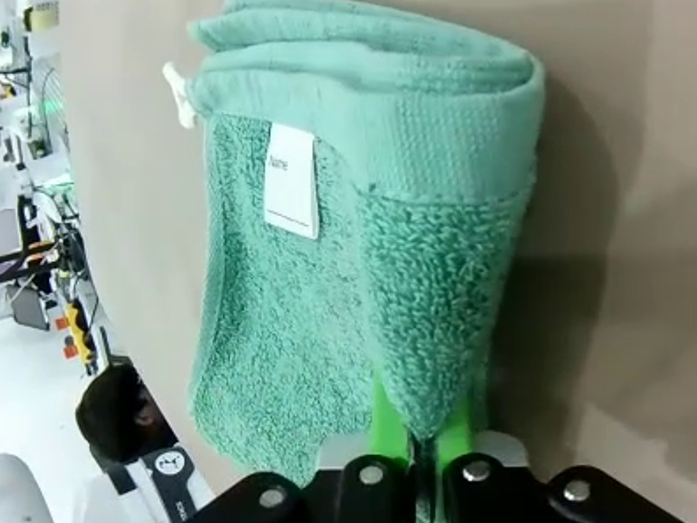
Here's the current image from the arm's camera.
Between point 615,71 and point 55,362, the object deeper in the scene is point 55,362.
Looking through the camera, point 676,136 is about 4 in away.
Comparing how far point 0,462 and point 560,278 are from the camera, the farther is point 0,462.
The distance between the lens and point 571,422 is 6 in.
